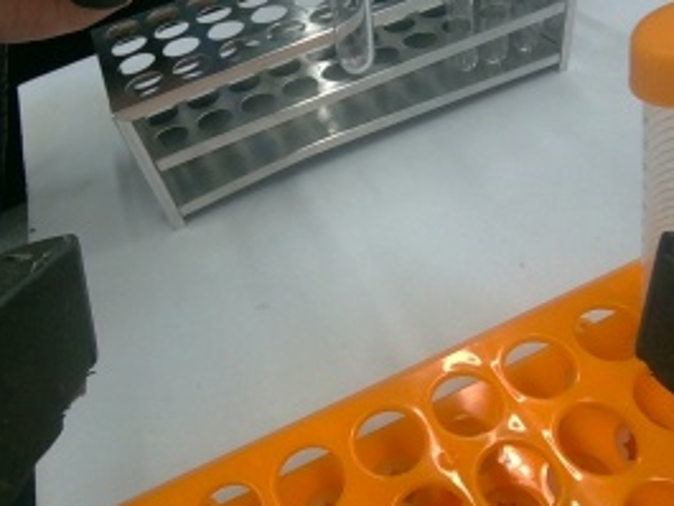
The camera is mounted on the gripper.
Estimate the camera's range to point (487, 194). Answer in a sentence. In camera coordinates, point (487, 194) has a depth of 26.7 centimetres.
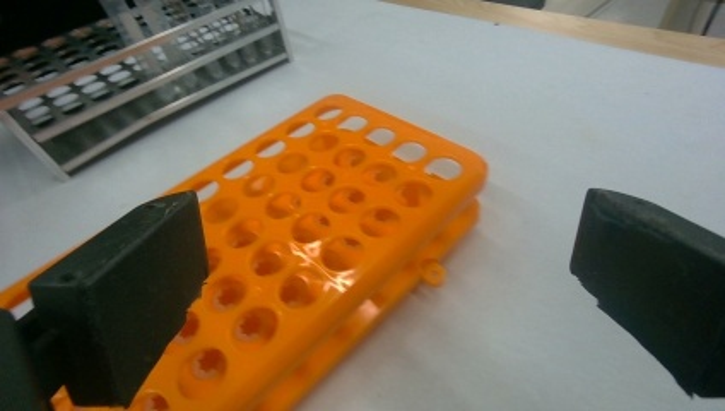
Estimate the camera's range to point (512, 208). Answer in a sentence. In camera coordinates, point (512, 208) has a depth of 22.2 centimetres.
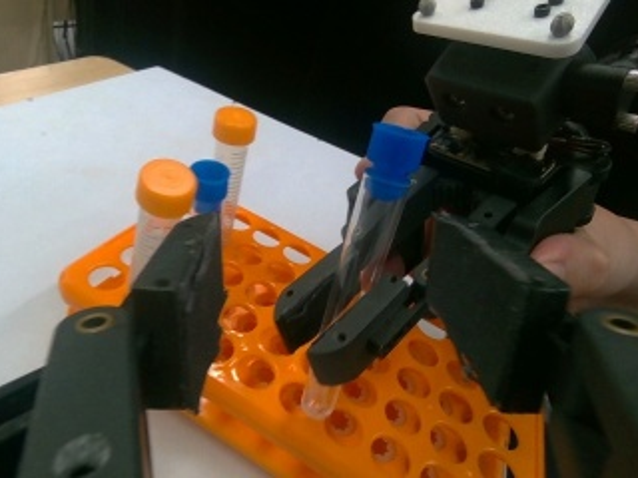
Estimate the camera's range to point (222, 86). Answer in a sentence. In camera coordinates, point (222, 86) has a depth of 128.0 centimetres.
